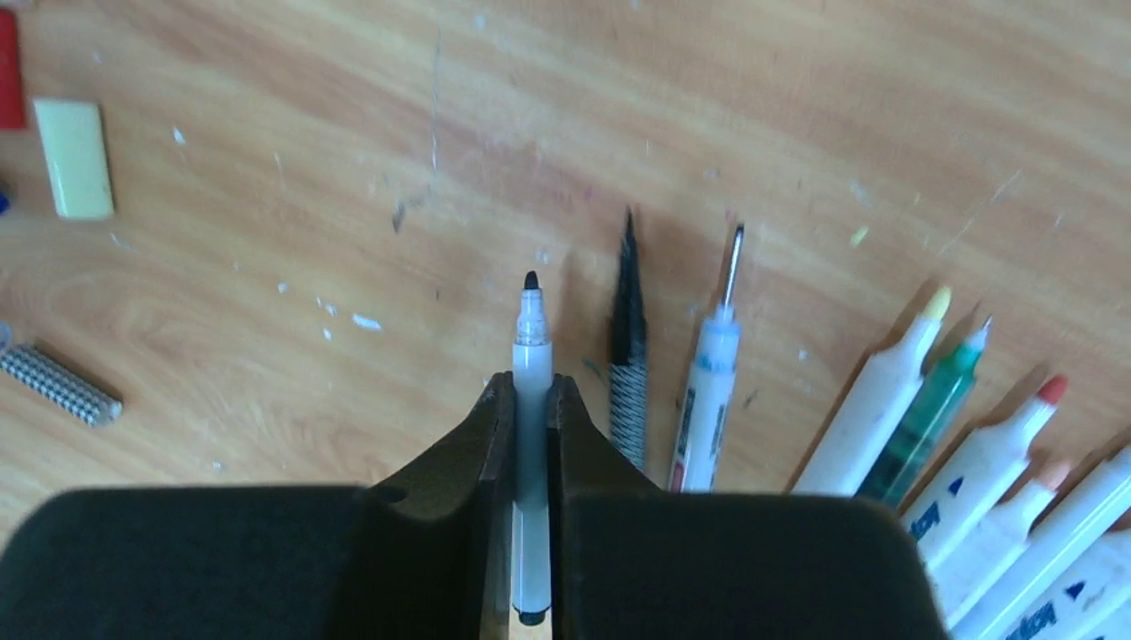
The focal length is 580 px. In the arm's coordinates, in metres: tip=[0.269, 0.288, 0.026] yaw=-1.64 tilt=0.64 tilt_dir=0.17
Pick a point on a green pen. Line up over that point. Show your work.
Green pen: at (940, 399)
Where the gripper would land: (542, 382)
Error right in the picture ≈ 0.096 m
Error up in the picture ≈ 0.006 m (measured parallel to the ground, though from here the point appears below the landing spot)
Picture right, in the arm's axes = (cos(yaw), sin(yaw)) = (cos(-1.64), sin(-1.64)) = (-0.069, -0.998)
Picture up, in the arm's axes = (-sin(yaw), cos(yaw)) = (0.998, -0.069)
Move = error right × picture right + error up × picture up = 0.096 × (-0.069, -0.998) + 0.006 × (0.998, -0.069) = (-0.001, -0.096) m
New position = tip + move = (0.269, 0.288) + (-0.001, -0.096) = (0.268, 0.192) m
Distance to move = √((-0.001)² + (-0.096)²) = 0.096 m
Lined up before the move (within 0.02 m)? 0.096 ≥ 0.02, so no
